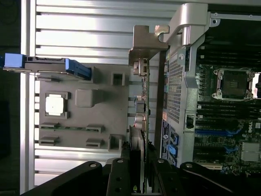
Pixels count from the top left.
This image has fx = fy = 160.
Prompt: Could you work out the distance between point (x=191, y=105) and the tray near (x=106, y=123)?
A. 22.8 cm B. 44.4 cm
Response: A. 22.8 cm

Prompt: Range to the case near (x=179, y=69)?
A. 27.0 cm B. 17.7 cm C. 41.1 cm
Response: A. 27.0 cm

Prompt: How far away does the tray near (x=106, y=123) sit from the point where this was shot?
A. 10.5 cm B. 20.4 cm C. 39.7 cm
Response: C. 39.7 cm

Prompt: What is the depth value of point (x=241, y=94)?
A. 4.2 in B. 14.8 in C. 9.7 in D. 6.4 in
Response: B. 14.8 in

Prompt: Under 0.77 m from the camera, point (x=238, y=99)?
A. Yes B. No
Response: A. Yes

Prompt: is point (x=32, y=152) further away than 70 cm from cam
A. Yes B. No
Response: B. No

